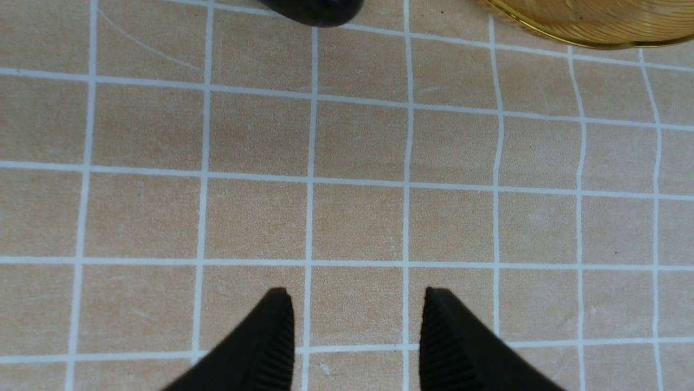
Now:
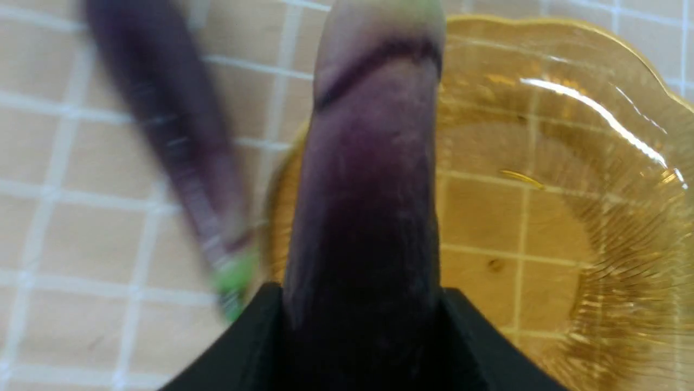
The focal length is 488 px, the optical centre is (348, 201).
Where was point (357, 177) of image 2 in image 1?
moved
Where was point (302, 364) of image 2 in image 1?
moved
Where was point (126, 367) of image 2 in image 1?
out of view
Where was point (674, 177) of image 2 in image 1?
out of view
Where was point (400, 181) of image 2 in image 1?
moved
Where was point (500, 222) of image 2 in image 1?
out of view
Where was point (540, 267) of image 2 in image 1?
out of view
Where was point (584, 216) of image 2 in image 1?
out of view
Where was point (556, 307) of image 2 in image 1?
out of view
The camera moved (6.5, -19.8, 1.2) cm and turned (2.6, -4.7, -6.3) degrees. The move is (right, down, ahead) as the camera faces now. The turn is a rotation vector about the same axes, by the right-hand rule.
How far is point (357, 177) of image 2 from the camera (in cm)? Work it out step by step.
In image 1: it moved, so can't triangulate
Depth by eye ≈ 9.6 cm
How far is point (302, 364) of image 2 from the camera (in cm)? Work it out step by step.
In image 1: it moved, so can't triangulate
Depth by eye ≈ 9.0 cm
